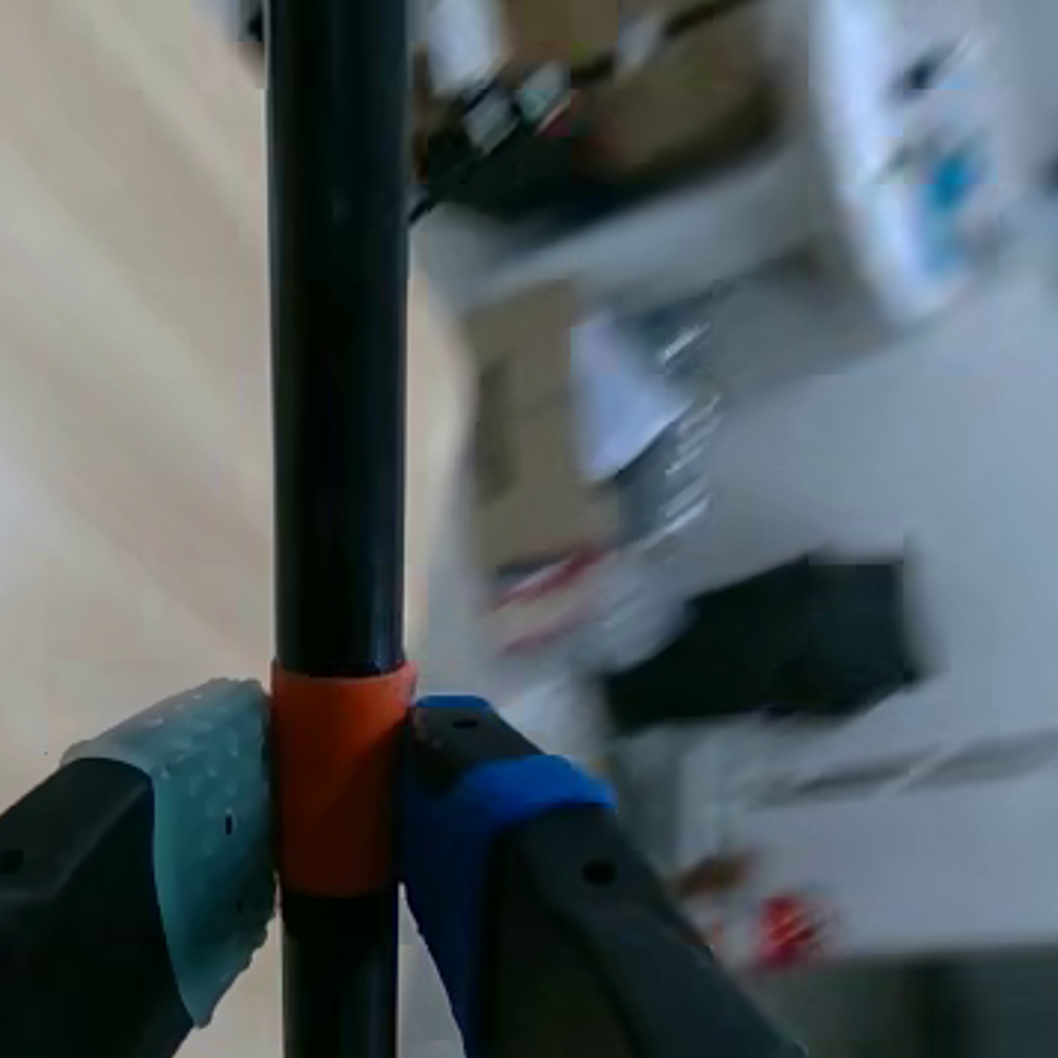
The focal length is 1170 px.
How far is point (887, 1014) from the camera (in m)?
3.911
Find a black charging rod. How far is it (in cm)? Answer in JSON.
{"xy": [334, 352], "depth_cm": 10.0}
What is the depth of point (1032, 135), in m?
1.997
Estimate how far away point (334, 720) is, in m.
0.111
